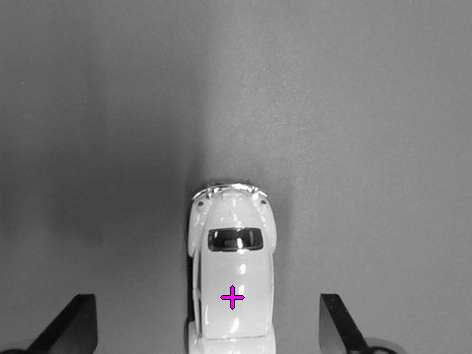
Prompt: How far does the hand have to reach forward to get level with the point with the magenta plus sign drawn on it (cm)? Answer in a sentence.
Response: The remaining forward travel before the fingers are even with the point with the magenta plus sign drawn on it is 0.7 centimeters.

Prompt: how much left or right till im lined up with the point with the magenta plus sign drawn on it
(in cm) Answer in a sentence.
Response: The TCP must translate sideways to align with the point with the magenta plus sign drawn on it, by 1.0 centimeters to the right.

